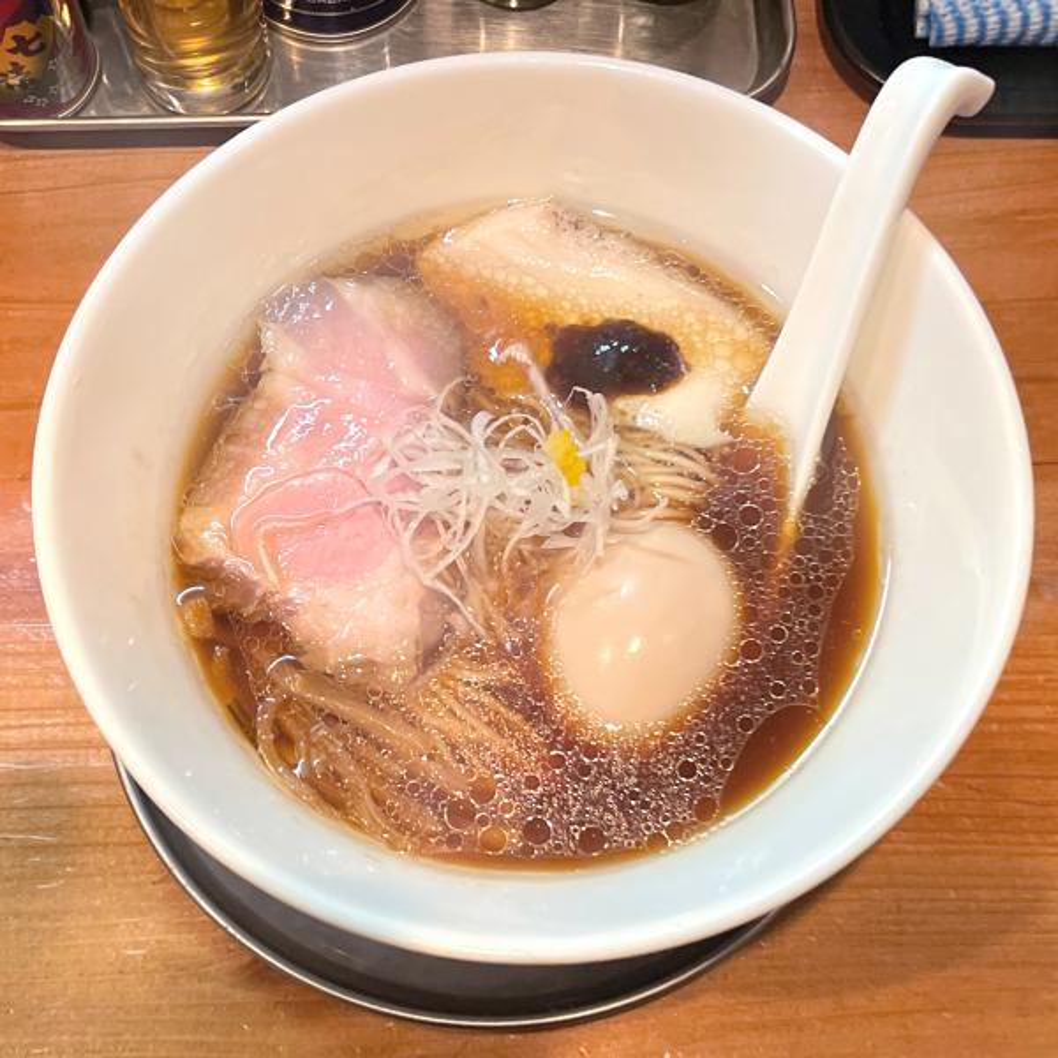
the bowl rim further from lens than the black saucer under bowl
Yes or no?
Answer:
no
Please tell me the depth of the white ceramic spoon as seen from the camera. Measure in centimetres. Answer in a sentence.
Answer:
That's 38.1 centimeters.
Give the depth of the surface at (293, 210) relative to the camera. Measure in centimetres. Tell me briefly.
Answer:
Estimated at 40.9 centimeters.
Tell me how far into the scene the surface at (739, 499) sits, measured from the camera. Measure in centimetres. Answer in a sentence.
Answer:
I'd say 40.9 centimeters.
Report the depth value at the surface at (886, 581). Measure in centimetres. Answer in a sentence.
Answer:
It's roughly 39.4 centimeters from the lens.
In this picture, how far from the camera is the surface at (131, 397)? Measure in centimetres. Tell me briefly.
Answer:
37.8 centimeters or so.
